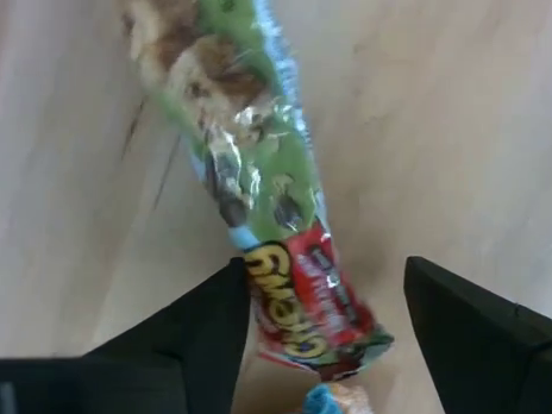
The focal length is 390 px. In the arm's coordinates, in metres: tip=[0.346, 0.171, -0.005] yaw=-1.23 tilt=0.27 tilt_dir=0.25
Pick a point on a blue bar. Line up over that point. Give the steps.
Blue bar: at (327, 412)
Spot straight below the gripper: (338, 279)
Gap right in the image ≈ -0.003 m
Gap up in the image ≈ -0.035 m
Image right, in the arm's axes = (cos(yaw), sin(yaw)) = (cos(-1.23), sin(-1.23)) = (0.334, -0.942)
Image up, in the arm's axes = (-sin(yaw), cos(yaw)) = (0.942, 0.334)
Move = gap right × image right + gap up × image up = -0.003 × (0.334, -0.942) + (-0.035) × (0.942, 0.334) = (-0.034, -0.009) m
Goal = tip + move = (0.346, 0.171) + (-0.034, -0.009) = (0.312, 0.162) m
Distance to move = √((-0.034)² + (-0.009)²) = 0.035 m
Lined up before moving (within 0.02 m)? 0.035 ≥ 0.02, so no
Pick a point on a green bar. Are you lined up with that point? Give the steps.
Green bar: at (268, 202)
Spot straight below the gripper: (338, 279)
Gap right in the image ≈ -0.018 m
Gap up in the image ≈ 0.022 m
Image right, in the arm's axes = (cos(yaw), sin(yaw)) = (cos(-1.23), sin(-1.23)) = (0.334, -0.942)
Image up, in the arm's axes = (-sin(yaw), cos(yaw)) = (0.942, 0.334)
Move = gap right × image right + gap up × image up = -0.018 × (0.334, -0.942) + 0.022 × (0.942, 0.334) = (0.015, 0.024) m
Goal = tip + move = (0.346, 0.171) + (0.015, 0.024) = (0.361, 0.195) m
Distance to move = √(0.015² + 0.024²) = 0.028 m
Lined up (within 0.02 m)? 0.028 ≥ 0.02, so no
